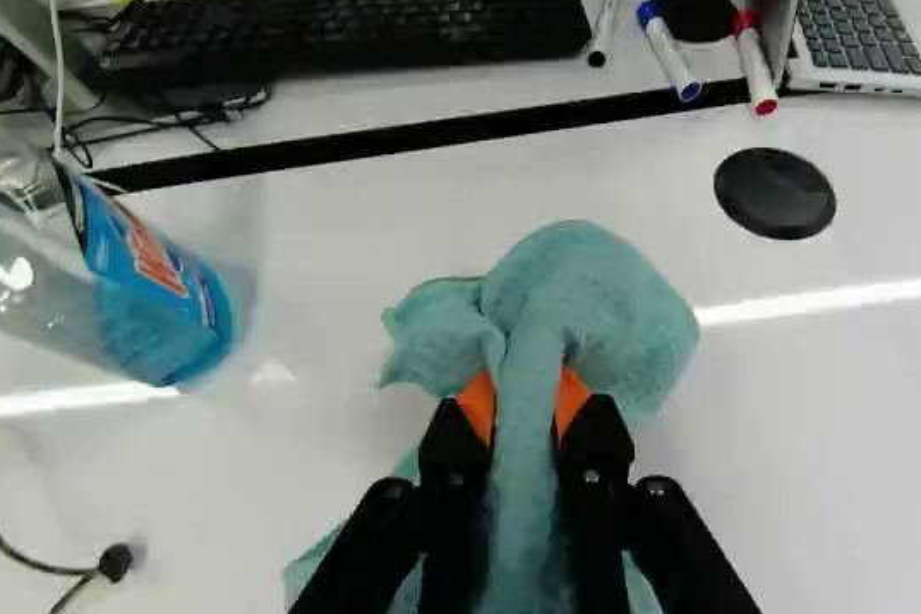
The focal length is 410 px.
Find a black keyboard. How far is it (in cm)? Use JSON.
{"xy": [349, 26], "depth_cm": 35.7}
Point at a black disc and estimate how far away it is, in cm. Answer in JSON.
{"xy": [774, 191], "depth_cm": 31.4}
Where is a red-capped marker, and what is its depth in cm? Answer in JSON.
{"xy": [757, 57], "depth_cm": 34.9}
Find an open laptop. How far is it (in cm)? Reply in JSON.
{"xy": [858, 14], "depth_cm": 37.4}
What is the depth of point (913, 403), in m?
0.251
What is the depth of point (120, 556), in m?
0.216
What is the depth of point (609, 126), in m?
0.350
